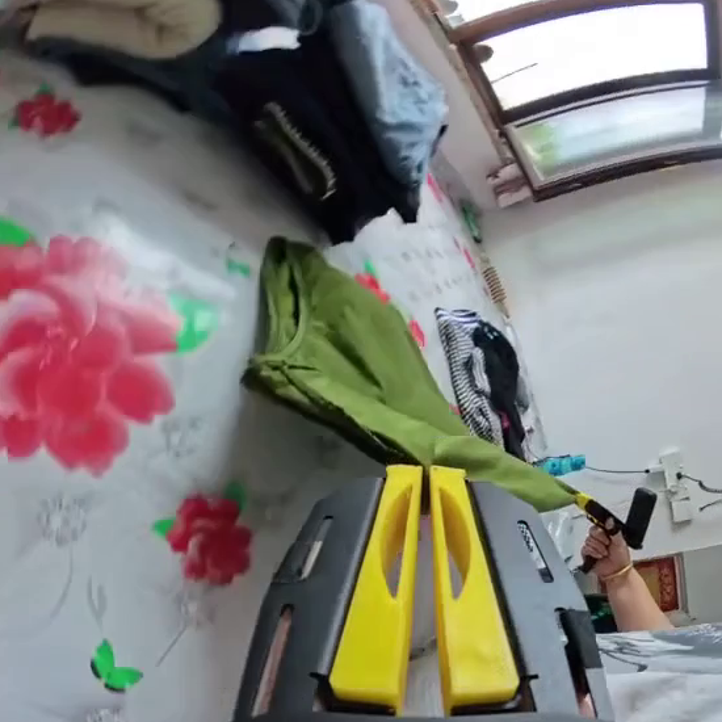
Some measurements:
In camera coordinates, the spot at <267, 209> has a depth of 0.512 m.
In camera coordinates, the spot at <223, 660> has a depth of 0.212 m.
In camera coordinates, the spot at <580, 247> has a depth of 1.667 m.
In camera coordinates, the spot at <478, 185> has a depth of 1.888 m.
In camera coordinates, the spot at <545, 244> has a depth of 1.792 m.
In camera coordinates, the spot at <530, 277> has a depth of 1.795 m.
